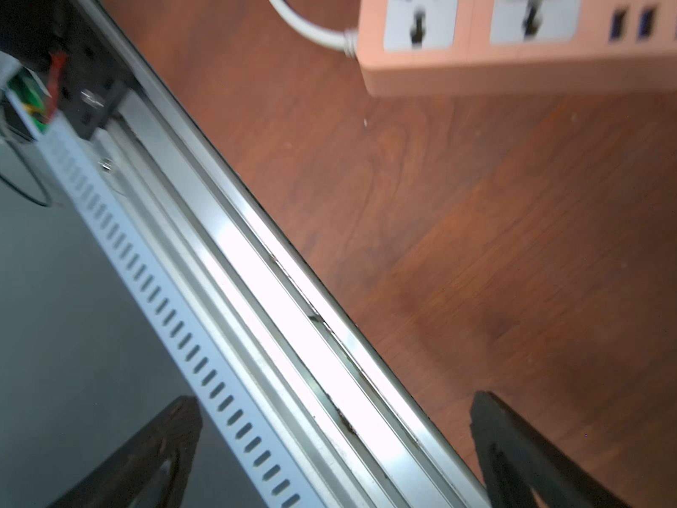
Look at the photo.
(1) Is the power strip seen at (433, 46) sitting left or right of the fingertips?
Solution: right
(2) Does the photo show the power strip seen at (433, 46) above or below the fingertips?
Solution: above
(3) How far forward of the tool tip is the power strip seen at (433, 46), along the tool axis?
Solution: roughly 10.6cm
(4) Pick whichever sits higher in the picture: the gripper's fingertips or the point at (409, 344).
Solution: the point at (409, 344)
